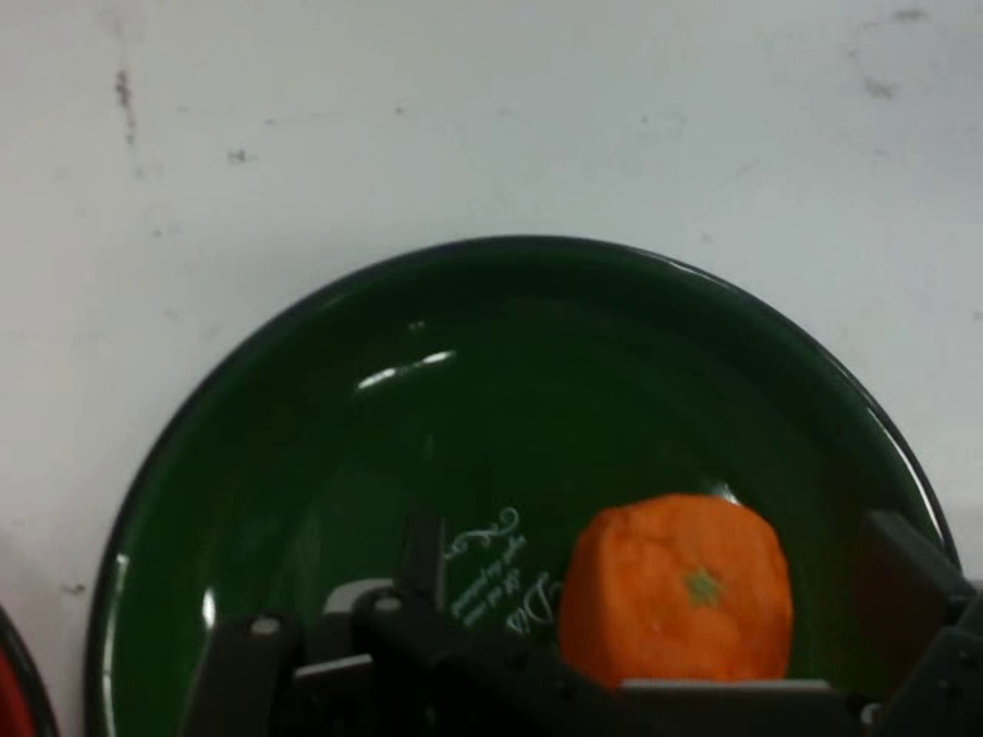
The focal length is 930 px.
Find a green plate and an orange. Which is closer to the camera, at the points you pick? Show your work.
Green plate: pixel (307, 461), depth ≈ 27.3 cm
Orange: pixel (676, 593), depth ≈ 21.4 cm
Depths: 21.4 < 27.3
Closer to the camera: orange
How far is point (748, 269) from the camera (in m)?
0.30
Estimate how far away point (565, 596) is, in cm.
24.5
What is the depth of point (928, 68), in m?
0.33
